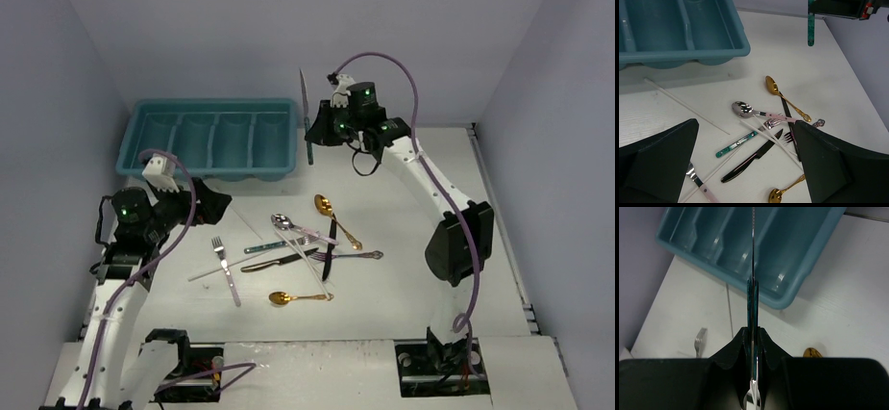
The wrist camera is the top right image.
Prompt: Which lies at a shorter distance from the camera: the surface at 638,134 or the surface at 792,20? Reply in plain English.
Response: The surface at 638,134 is closest.

Prompt: Which lies at a shorter distance from the camera: the surface at 839,164 or the white chopstick located at 686,105? Reply in plain English.
Response: The surface at 839,164 is closest.

Prompt: Which lies at a shorter distance from the camera: the surface at 749,153 or the surface at 637,151? Reply in plain English.
Response: The surface at 637,151 is closest.

Prompt: Which lies at a shorter distance from the camera: the surface at 745,86 or the surface at 735,168? Reply in plain English.
Response: The surface at 735,168 is closest.

Prompt: Estimate the true distance between the surface at 839,164 and the surface at 638,134. Reply in plain English.
Response: Approximately 0.368 metres.

Prompt: Could you work out the distance between the surface at 637,151 and the white chopstick located at 686,105? Reply in plain English.
Response: It's about 0.326 metres.

